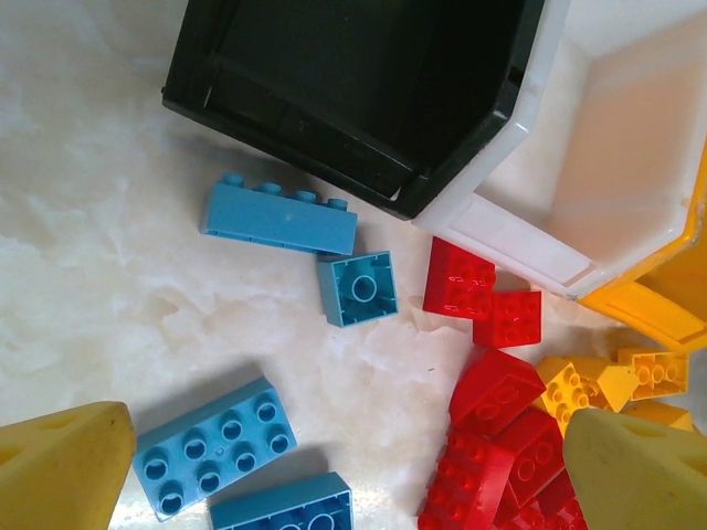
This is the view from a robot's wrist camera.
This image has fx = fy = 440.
**From the camera's view, a person staring at the light blue lego at pixel (194, 455) hears 'look at the square blue brick at pixel (357, 284)'. Which way do they turn, right or left?**
right

**To place a caption next to the light blue lego at pixel (194, 455) outside the gap between the light blue lego at pixel (194, 455) and the gripper, should it sit to the left or right of the light blue lego at pixel (194, 455)?**
left

**If the picture loses rows of pixels from its top, does the square blue brick at pixel (357, 284) outlast the light blue lego at pixel (194, 455)?**
no

